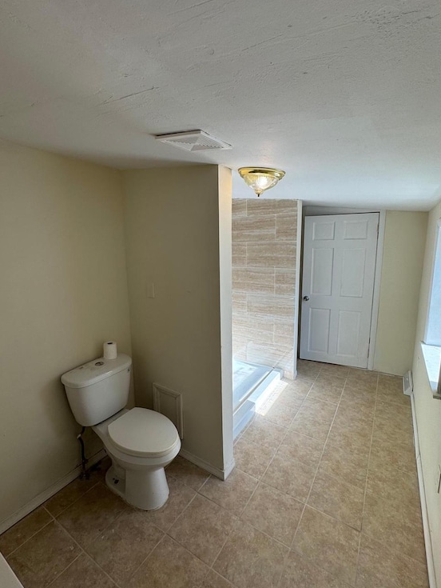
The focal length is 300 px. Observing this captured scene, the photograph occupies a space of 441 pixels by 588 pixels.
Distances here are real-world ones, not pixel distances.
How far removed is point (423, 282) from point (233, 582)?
287 centimetres

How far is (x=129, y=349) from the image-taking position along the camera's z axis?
2.30m

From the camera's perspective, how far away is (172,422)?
2055 millimetres

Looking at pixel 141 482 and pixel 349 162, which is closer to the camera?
pixel 349 162

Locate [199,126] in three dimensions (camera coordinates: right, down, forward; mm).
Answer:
(-76, -586, 1044)

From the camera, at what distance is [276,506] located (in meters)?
1.88

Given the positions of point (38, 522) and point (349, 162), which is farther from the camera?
point (38, 522)

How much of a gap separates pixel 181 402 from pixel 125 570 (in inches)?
35.6

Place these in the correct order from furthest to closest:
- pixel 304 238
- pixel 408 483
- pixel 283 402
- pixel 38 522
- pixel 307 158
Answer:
pixel 304 238, pixel 283 402, pixel 408 483, pixel 38 522, pixel 307 158

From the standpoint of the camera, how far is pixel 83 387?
1.79 meters

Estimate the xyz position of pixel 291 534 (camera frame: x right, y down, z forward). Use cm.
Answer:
(39, 133, 171)

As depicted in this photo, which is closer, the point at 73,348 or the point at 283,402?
the point at 73,348

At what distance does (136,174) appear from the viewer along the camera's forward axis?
200 centimetres

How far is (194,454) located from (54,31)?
2.33m

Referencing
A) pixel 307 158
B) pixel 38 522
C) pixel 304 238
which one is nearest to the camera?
pixel 307 158

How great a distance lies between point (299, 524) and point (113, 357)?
4.96 ft

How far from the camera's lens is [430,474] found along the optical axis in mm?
1830

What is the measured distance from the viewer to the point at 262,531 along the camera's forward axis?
1.72 meters

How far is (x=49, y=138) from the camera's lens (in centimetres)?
130

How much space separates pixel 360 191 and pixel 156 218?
1500mm

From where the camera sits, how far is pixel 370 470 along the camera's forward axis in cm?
218

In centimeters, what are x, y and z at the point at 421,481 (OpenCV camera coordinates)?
(131, 122, 204)

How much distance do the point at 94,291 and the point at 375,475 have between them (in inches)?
90.3
